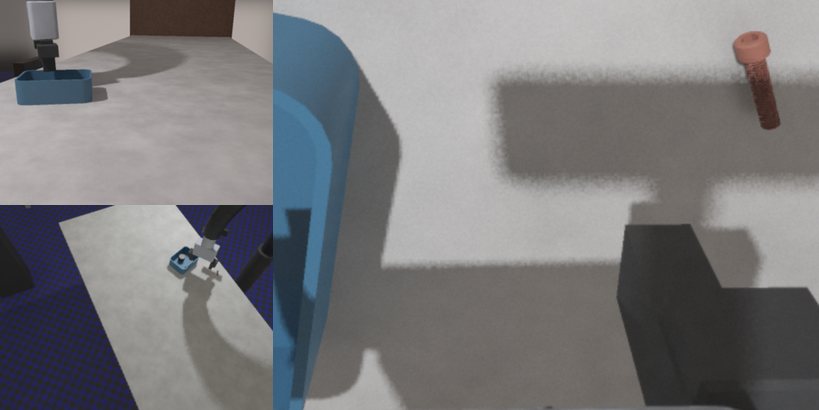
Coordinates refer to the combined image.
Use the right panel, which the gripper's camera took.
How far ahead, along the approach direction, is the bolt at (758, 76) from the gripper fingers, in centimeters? 3.6cm
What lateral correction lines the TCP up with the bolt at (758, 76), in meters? right: 0.077m
